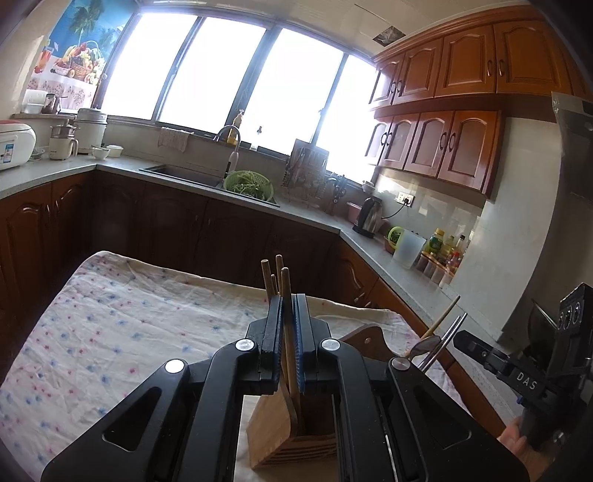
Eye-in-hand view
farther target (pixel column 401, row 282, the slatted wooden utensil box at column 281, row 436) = pixel column 401, row 282
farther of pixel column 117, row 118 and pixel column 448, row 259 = pixel column 117, row 118
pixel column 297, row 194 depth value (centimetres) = 155
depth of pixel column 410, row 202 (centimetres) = 146
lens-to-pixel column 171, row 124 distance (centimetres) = 149
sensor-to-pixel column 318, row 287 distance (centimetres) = 130
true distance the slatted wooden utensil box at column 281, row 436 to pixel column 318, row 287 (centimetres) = 120
